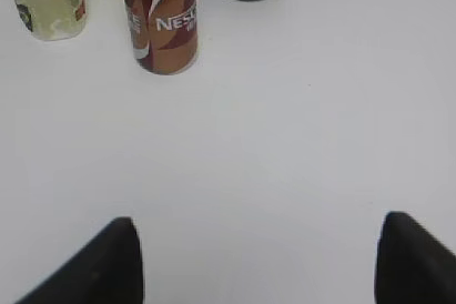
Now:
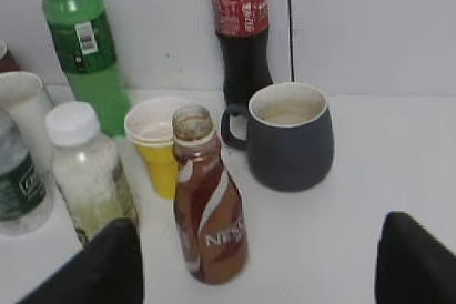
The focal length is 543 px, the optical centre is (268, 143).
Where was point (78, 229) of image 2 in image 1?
[19, 5]
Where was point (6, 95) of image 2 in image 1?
out of view
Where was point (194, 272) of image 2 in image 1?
[143, 60]
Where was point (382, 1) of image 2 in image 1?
out of view
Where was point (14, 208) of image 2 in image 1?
out of view
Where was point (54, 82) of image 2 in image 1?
out of view
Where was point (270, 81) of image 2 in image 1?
out of view
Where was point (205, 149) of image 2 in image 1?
out of view
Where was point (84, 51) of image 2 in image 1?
out of view
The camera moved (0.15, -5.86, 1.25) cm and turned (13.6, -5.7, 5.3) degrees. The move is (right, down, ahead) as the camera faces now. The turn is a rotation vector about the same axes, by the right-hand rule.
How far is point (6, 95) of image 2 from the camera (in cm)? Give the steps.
Same point in image 1: out of view, so can't triangulate
Estimated depth ~ 58.7 cm
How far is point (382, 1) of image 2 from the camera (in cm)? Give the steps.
Same point in image 1: out of view, so can't triangulate
Estimated depth ~ 59.9 cm
